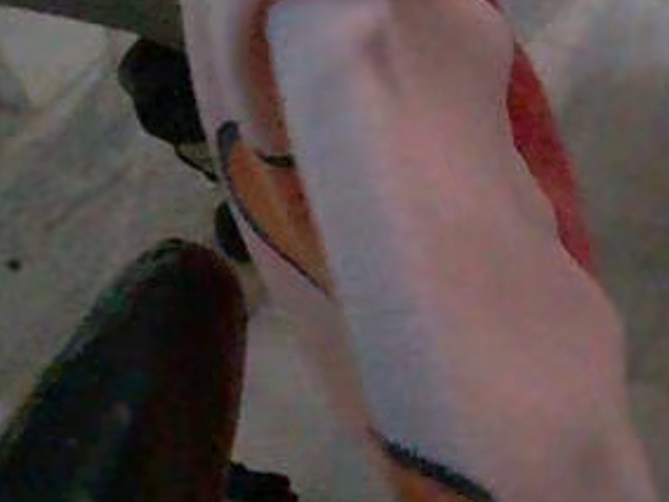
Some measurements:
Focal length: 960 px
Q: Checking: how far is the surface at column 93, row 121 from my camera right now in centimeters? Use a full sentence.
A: In this image, the depth of the surface at column 93, row 121 is roughly 96.1cm.
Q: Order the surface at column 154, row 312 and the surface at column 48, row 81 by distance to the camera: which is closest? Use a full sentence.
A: Out of the surface at column 154, row 312 and the surface at column 48, row 81, closest to the camera is the surface at column 154, row 312.
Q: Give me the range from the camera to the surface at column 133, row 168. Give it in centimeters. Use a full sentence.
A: The surface at column 133, row 168 has a depth from the camera of 93.4cm.
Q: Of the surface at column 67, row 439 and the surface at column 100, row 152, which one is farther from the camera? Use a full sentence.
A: Ranking the surface at column 100, row 152 and the surface at column 67, row 439 by depth, the farther comes out as the surface at column 100, row 152.
